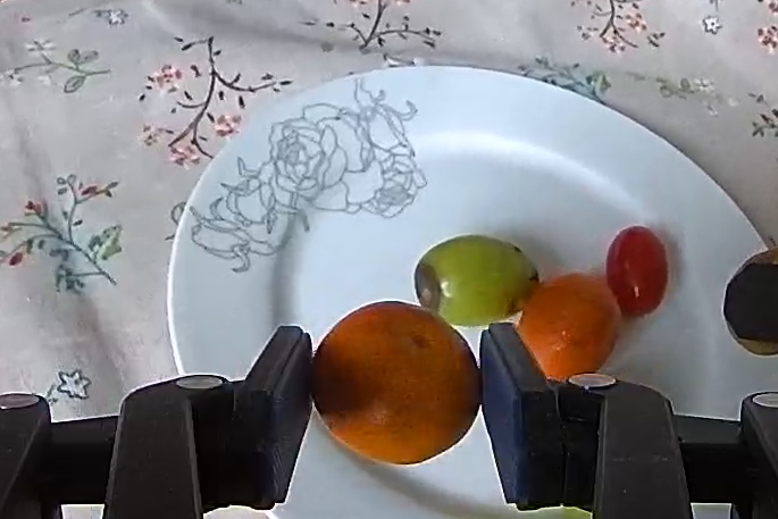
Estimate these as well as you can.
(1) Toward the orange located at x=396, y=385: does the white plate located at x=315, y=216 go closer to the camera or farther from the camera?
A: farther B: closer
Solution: B: closer
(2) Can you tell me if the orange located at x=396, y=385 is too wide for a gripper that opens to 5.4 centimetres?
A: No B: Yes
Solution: A: No
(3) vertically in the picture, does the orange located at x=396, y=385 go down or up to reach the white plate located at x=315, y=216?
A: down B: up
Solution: B: up
